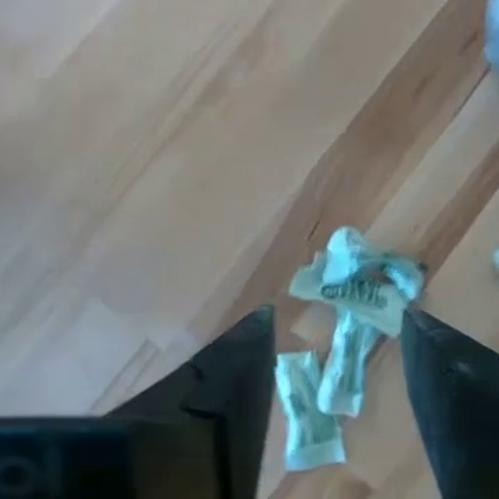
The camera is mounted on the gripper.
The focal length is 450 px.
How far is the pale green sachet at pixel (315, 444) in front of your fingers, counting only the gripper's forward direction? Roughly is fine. 9cm along the approach axis.
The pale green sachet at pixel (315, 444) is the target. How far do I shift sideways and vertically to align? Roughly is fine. I'd say 0cm to the left and 12cm down.
